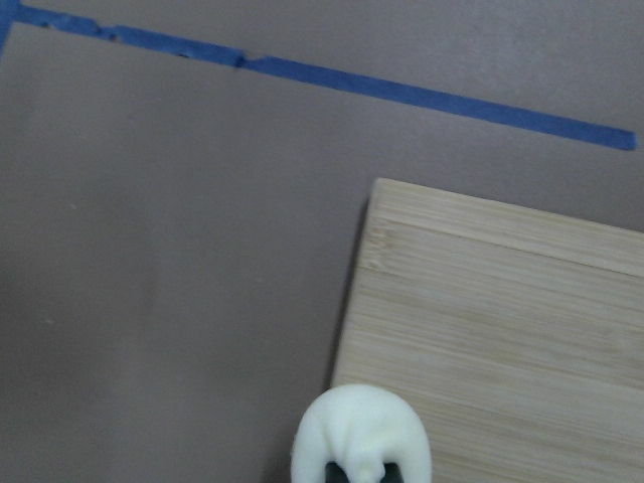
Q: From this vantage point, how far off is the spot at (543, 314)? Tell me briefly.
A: Approximately 19.6 centimeters.
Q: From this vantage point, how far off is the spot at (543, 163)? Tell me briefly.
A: Approximately 22.5 centimeters.
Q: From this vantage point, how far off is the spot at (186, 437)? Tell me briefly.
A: Approximately 20.6 centimeters.
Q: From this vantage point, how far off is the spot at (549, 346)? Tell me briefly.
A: Approximately 19.4 centimeters.
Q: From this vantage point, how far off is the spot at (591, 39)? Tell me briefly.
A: Approximately 23.5 centimeters.
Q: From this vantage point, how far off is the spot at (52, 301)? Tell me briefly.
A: Approximately 21.7 centimeters.
